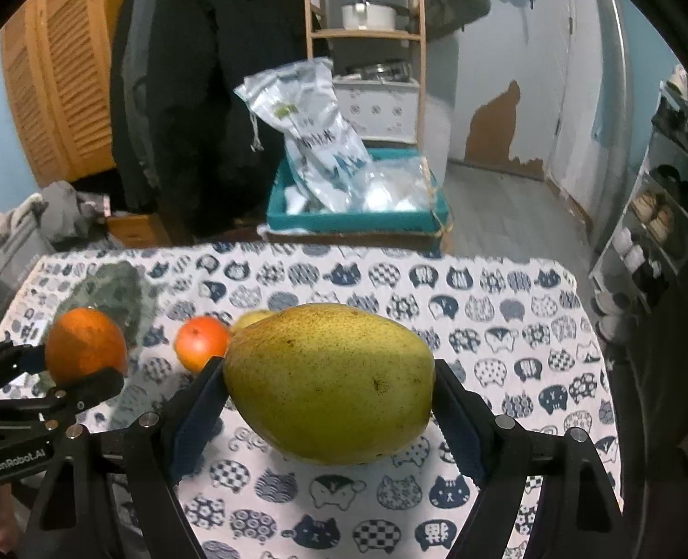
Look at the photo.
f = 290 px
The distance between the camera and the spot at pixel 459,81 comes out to 1150 mm.
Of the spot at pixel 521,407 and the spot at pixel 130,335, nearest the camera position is the spot at pixel 521,407.
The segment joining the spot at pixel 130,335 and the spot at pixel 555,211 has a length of 1760 mm.
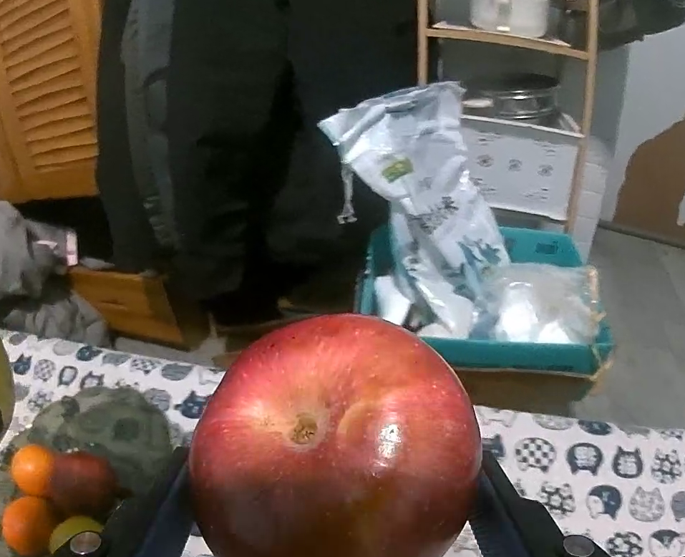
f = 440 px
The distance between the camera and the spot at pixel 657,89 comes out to 1145 mm.
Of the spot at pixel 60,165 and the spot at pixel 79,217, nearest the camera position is the spot at pixel 60,165.
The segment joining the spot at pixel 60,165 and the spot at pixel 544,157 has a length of 941 mm.
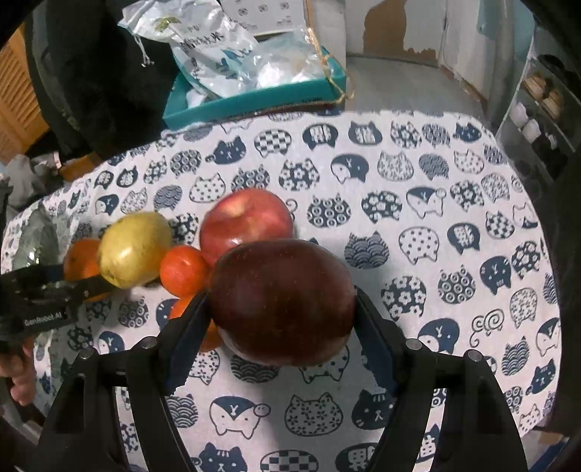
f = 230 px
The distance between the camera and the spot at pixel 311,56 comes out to 330 mm.
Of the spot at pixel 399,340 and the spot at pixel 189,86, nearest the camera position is the spot at pixel 399,340.
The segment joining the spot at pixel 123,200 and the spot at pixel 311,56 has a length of 390 mm.
